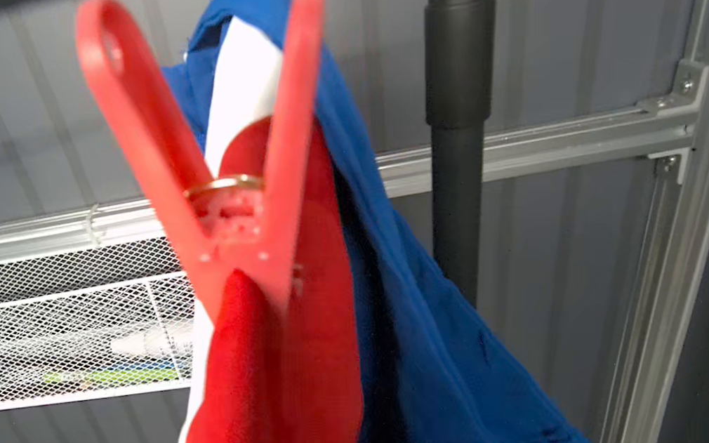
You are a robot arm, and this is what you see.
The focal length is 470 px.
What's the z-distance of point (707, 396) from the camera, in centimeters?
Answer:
51.3
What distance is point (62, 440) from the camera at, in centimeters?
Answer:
56.5
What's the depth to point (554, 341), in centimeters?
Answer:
57.6
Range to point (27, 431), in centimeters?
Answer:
55.0
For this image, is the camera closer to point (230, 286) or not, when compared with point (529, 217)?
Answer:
Yes
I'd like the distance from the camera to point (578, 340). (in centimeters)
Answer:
57.8
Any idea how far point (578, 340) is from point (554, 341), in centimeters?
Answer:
2.6
